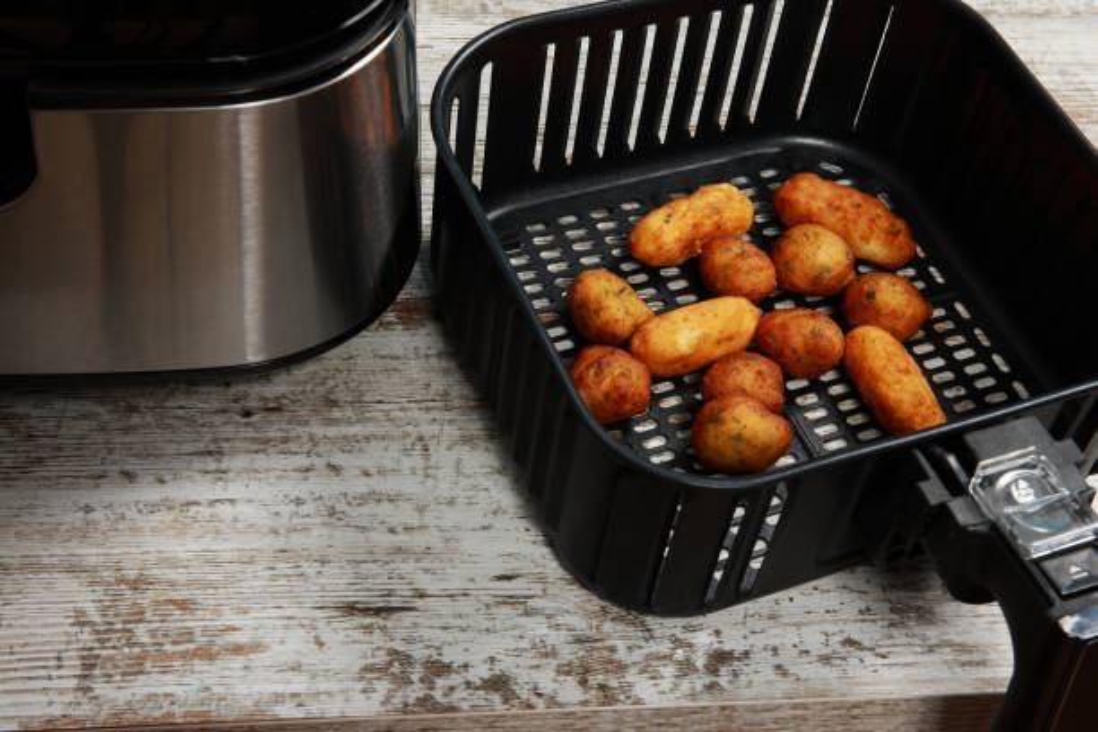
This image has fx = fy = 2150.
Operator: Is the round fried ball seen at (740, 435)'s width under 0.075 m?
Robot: yep
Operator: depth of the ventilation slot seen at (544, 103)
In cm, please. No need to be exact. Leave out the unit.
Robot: 95
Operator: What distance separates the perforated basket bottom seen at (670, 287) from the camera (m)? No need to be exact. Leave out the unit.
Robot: 0.92
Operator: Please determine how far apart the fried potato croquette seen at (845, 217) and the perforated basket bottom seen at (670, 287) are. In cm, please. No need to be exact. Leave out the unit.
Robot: 8
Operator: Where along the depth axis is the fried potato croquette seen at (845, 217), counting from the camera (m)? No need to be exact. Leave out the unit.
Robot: 0.93
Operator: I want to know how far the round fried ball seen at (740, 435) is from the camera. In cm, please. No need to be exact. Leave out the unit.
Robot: 83
